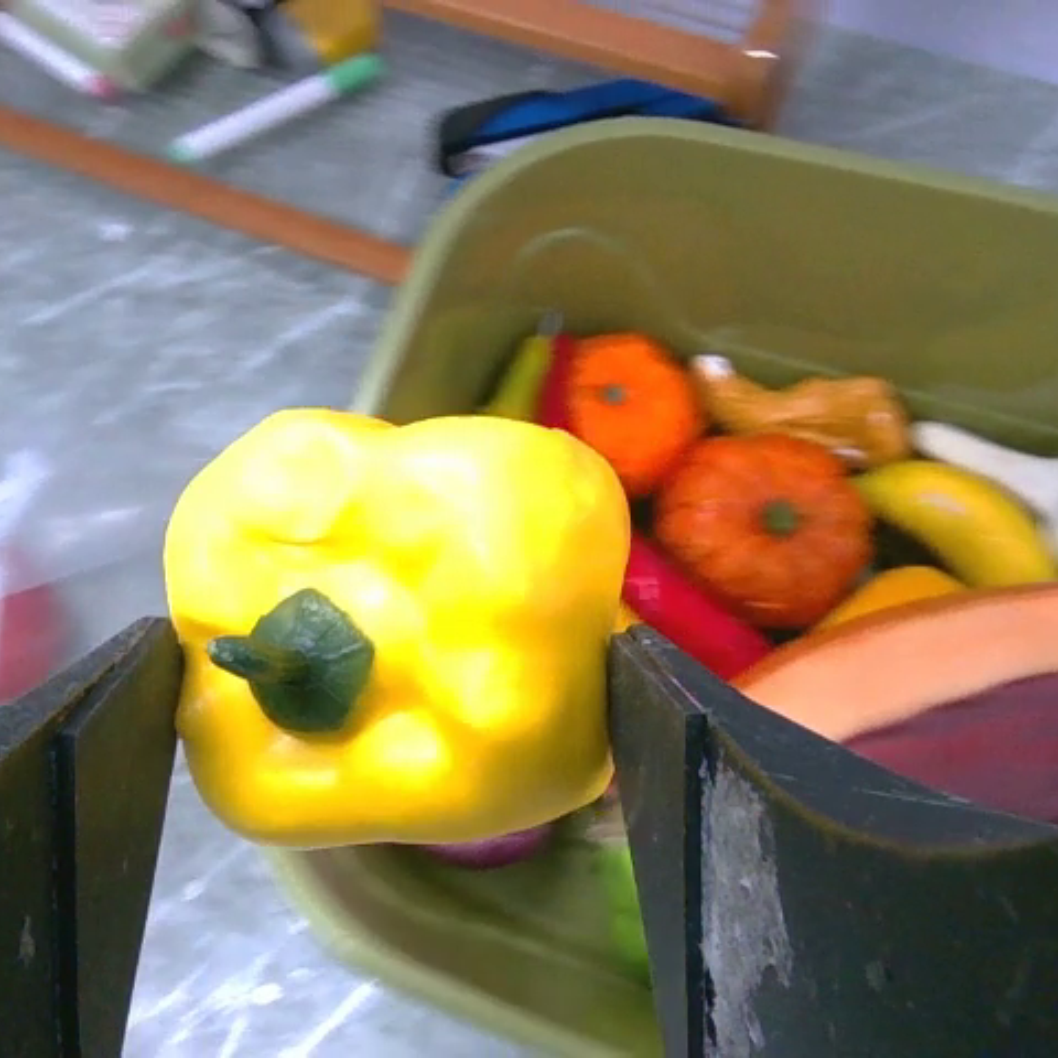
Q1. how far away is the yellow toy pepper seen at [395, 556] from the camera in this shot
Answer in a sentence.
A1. That's 13.4 cm.

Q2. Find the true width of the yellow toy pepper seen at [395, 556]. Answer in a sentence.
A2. I'd say 6.3 cm.

